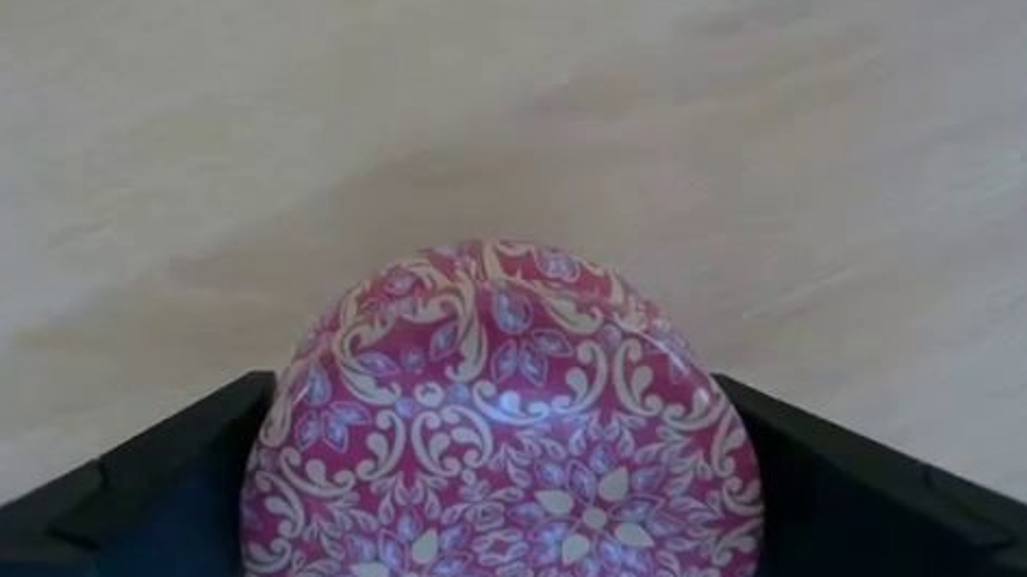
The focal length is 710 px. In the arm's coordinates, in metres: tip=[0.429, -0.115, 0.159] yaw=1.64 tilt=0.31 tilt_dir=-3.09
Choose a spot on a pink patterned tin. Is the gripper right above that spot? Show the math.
Pink patterned tin: at (500, 467)
Going straight down, the gripper lands at: (496, 405)
Gap right in the picture: about -0.003 m
Gap up in the picture: about 0.000 m
Picture right, in the arm's axes = (cos(yaw), sin(yaw)) = (cos(1.64), sin(1.64)) = (-0.069, 0.998)
Picture up, in the arm's axes = (-sin(yaw), cos(yaw)) = (-0.998, -0.069)
Move = gap right * picture right + gap up * picture up = -0.003 * (-0.069, 0.998) + 0.000 * (-0.998, -0.069) = (0.000, -0.003) m
Target = tip + move = (0.429, -0.115) + (0.000, -0.003) = (0.429, -0.118) m
Length of the move = sqrt(0.000^2 + (-0.003)^2) = 0.003 m
Lined up (within 0.02 m)? 0.003 < 0.02, so yes
